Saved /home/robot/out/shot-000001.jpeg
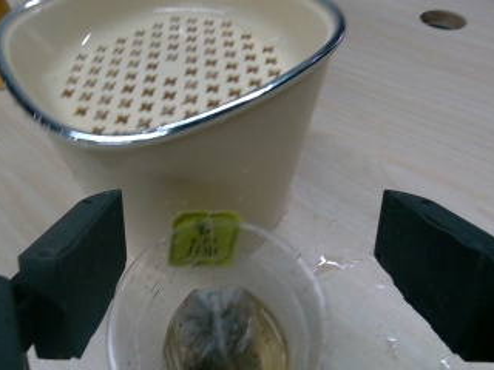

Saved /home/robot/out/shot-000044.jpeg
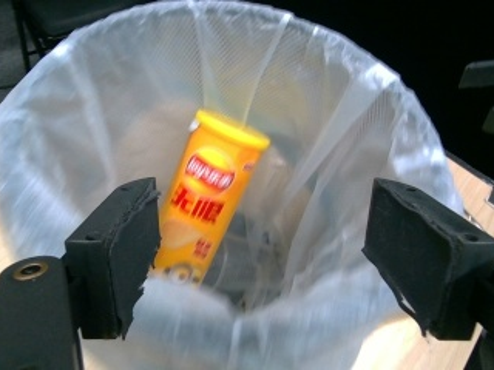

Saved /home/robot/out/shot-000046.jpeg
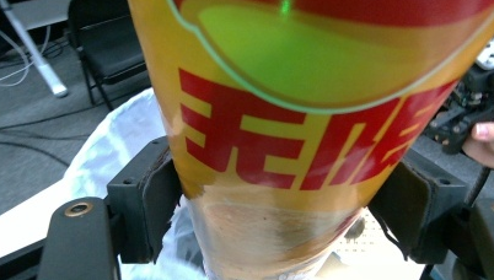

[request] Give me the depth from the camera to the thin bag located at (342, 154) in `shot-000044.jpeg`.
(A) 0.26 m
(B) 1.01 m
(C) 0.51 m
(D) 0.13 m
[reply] (A) 0.26 m
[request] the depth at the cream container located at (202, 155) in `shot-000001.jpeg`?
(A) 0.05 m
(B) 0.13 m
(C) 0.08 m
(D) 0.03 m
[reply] (B) 0.13 m
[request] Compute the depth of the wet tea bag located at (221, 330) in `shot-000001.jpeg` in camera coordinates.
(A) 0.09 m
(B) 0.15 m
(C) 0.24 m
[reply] (B) 0.15 m
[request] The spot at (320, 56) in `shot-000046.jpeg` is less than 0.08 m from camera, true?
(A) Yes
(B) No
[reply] (A) Yes
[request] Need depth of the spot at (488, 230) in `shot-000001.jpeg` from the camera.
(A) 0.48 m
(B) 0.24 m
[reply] (B) 0.24 m
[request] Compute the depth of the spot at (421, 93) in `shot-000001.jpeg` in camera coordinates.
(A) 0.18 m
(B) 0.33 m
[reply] (B) 0.33 m
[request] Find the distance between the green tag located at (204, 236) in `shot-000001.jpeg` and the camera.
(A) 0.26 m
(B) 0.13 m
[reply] (B) 0.13 m
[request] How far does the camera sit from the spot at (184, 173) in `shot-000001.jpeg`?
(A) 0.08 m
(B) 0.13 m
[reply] (B) 0.13 m
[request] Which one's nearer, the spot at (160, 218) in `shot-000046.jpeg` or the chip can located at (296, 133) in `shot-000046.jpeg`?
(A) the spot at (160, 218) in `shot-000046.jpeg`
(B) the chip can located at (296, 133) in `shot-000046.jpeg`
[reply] (B) the chip can located at (296, 133) in `shot-000046.jpeg`
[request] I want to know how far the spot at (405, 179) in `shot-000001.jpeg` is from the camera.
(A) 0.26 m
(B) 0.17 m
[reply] (A) 0.26 m
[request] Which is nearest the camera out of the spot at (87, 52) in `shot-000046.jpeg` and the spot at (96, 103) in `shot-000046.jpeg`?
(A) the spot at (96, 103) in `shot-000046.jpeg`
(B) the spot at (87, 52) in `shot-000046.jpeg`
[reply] (B) the spot at (87, 52) in `shot-000046.jpeg`
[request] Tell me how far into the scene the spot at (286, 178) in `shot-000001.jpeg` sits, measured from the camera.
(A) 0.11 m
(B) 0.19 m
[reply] (B) 0.19 m
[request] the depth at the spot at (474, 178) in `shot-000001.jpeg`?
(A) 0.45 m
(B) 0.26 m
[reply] (B) 0.26 m
